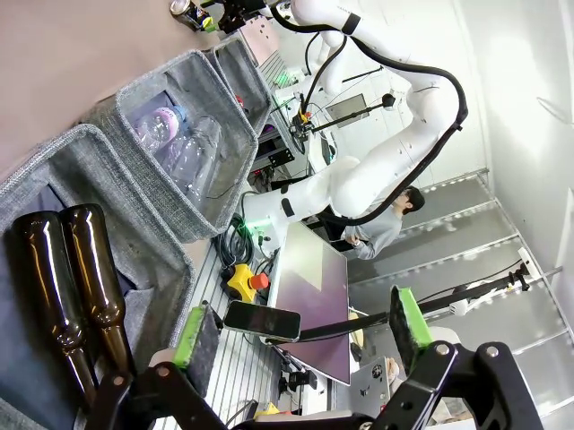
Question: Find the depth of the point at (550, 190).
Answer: That's 201.7 cm.

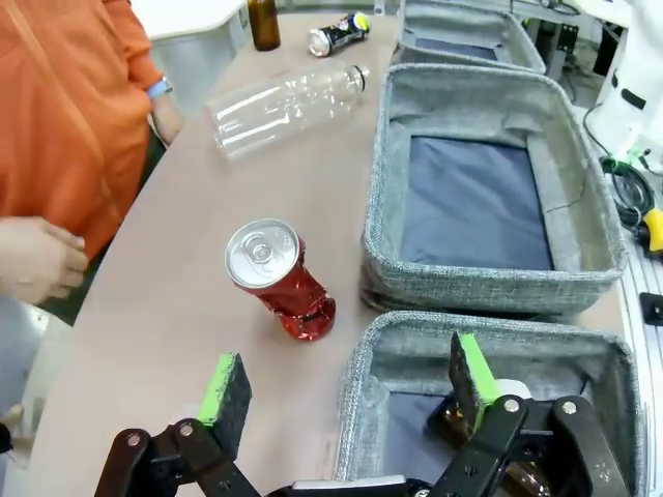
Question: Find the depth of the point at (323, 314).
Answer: That's 31.7 cm.

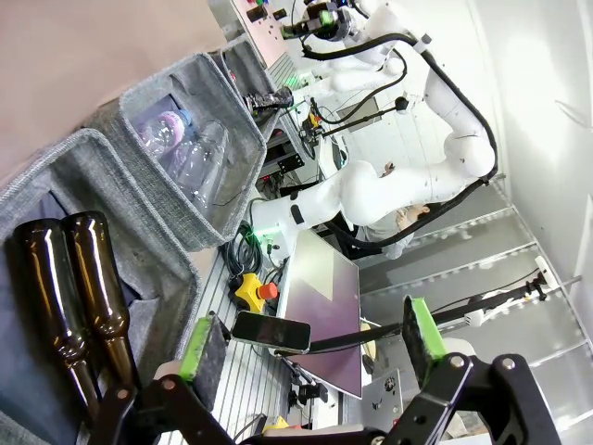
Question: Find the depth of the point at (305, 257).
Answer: That's 114.7 cm.

